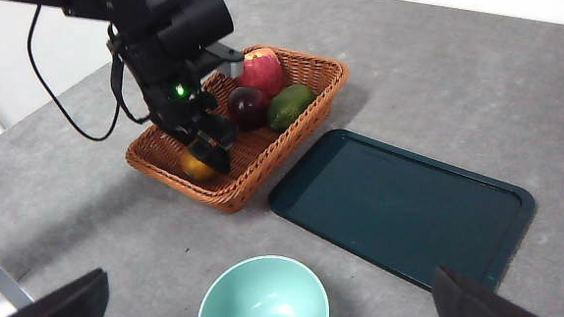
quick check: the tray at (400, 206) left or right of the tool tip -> right
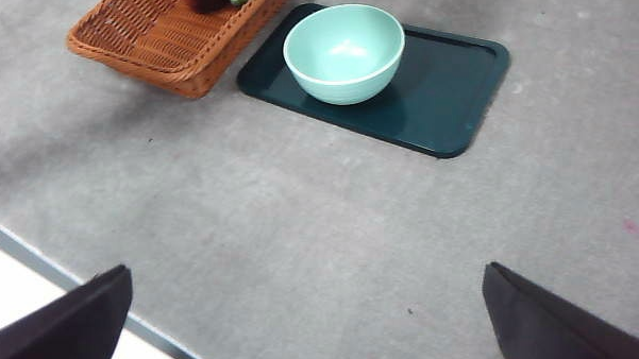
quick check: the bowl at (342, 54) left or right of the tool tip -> right
